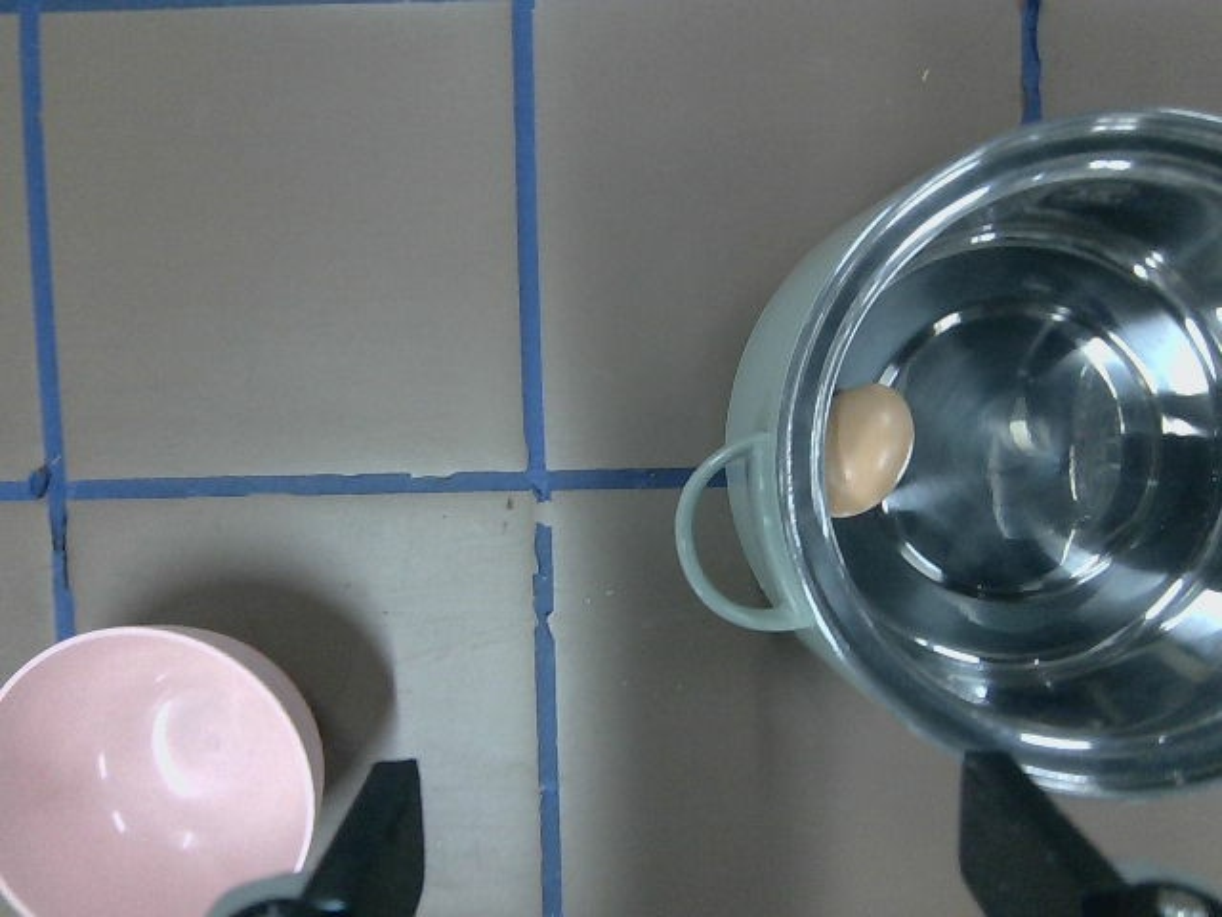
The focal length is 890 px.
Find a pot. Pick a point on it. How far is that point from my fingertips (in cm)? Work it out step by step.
Where the fingertips would meet: at (684, 779), depth: about 16.0 cm
Pot: at (1024, 600), depth: about 39.6 cm
Forward = object depth - fingertip depth = 39.6 - 16.0 = 23.6 cm
Right of the fingertips: about 17.0 cm
Down from the fingertips: about 0.5 cm
Distance = sqrt(forward^2 + right^2 + down^2) = sqrt(23.6^2 + 17.0^2 + 0.5^2) = 29.1 cm
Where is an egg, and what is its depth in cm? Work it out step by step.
Position in the image: (867, 447)
Opposite edges: (868, 384), (868, 509)
Size in pixels = 509 - 384 = 125 px
Actual size: about 5.2 cm
Distance = focal length * actual size / size in pixels = 890 * 5.2 / 125 = 37.0 cm
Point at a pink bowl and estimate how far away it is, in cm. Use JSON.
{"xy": [163, 749], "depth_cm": 43.7}
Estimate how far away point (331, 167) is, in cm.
43.0
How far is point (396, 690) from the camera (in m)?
0.443
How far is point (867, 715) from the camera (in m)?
0.442
